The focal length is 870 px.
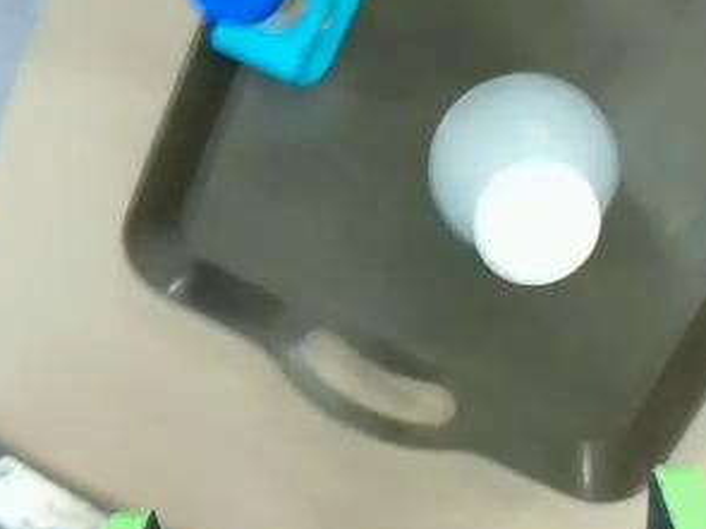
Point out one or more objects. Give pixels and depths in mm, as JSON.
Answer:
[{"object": "flask", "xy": [520, 185], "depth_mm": 264}]

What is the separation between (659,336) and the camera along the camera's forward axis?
40.8cm

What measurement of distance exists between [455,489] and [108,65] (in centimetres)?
28.5

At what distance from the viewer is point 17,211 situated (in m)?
0.450

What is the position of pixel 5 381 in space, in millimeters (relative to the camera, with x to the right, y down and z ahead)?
(-203, 69, 479)

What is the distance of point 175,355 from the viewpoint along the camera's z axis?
0.456 metres

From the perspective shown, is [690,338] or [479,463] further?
[479,463]

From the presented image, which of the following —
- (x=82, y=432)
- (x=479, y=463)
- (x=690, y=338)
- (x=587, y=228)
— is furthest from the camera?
(x=82, y=432)

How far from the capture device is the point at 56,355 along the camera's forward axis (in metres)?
0.469

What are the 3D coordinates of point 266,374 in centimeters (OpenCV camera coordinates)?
(-4.5, 5.7, 45.0)

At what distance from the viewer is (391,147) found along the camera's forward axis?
40.6 cm

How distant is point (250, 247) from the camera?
430 millimetres

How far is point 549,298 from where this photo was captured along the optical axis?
41.3 cm

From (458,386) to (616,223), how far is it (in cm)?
11.2

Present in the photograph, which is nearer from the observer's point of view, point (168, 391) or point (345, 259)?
point (345, 259)

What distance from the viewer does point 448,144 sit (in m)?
0.359

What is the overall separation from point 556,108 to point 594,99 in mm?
70

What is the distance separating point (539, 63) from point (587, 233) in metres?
0.147
